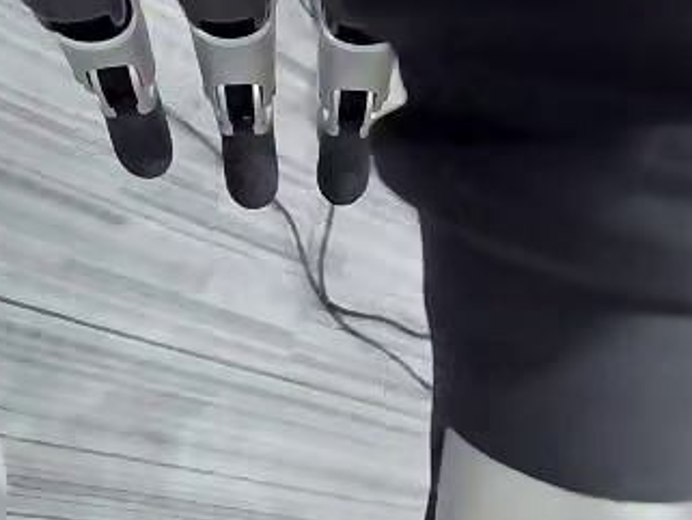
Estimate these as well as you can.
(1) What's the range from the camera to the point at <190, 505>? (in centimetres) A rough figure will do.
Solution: About 63 cm.
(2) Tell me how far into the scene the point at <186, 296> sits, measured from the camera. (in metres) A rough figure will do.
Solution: Its depth is about 0.67 m.
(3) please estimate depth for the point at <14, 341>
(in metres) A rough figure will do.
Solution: It's roughly 0.57 m from the lens.
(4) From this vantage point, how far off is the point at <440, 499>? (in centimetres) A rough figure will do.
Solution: Roughly 8 cm.
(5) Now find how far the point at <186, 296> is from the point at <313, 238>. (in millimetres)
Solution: I get 181 mm.
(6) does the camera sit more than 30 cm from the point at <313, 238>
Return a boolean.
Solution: true
